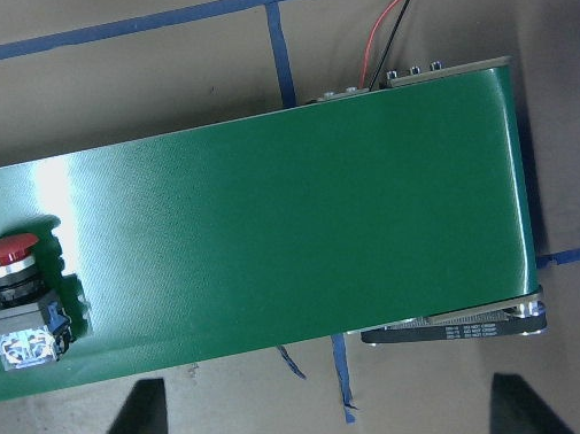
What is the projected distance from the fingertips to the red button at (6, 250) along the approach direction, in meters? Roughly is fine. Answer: 0.16 m or so.
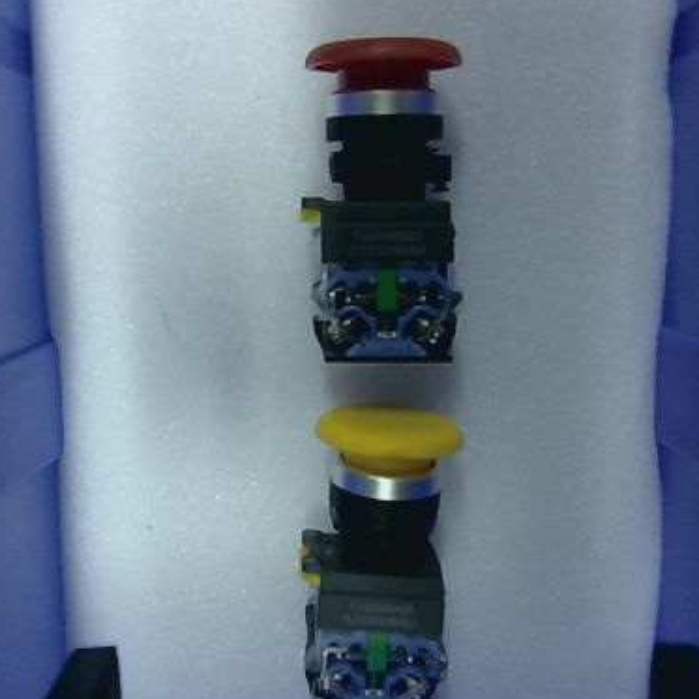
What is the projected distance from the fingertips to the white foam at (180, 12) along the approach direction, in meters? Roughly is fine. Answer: 0.07 m or so.
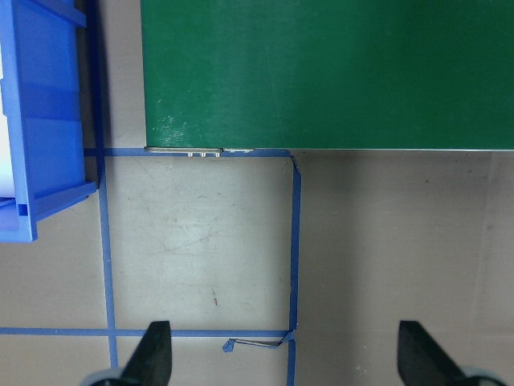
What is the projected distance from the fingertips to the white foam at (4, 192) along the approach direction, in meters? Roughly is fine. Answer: 0.29 m or so.
